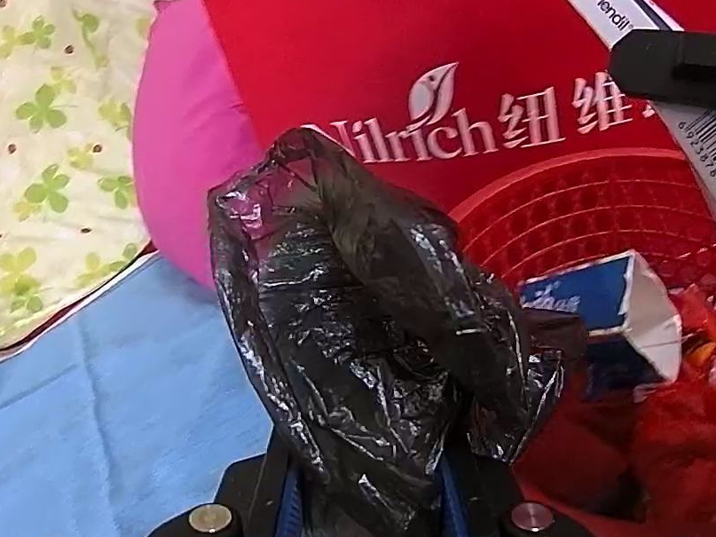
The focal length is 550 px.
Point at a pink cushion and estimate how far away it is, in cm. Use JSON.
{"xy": [193, 137], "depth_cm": 51.2}
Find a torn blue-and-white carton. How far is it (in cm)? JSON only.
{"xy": [627, 312], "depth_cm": 23.2}
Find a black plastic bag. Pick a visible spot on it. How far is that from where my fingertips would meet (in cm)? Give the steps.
Where the fingertips would meet: at (357, 418), depth ≈ 13.1 cm
Black plastic bag: at (376, 345), depth ≈ 9.2 cm
Ahead = object depth - fingertip depth = 9.2 - 13.1 = -3.9 cm
Right of the fingertips ≈ 0.3 cm
Down from the fingertips ≈ -2.3 cm
Total distance = √(ahead² + right² + down²) = √((-3.9)² + 0.3² + (-2.3)²) = 4.5 cm
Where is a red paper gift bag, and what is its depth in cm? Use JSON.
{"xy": [401, 20], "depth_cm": 27.8}
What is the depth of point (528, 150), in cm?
31.6
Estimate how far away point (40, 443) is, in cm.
49.7
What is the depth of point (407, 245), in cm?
8.7
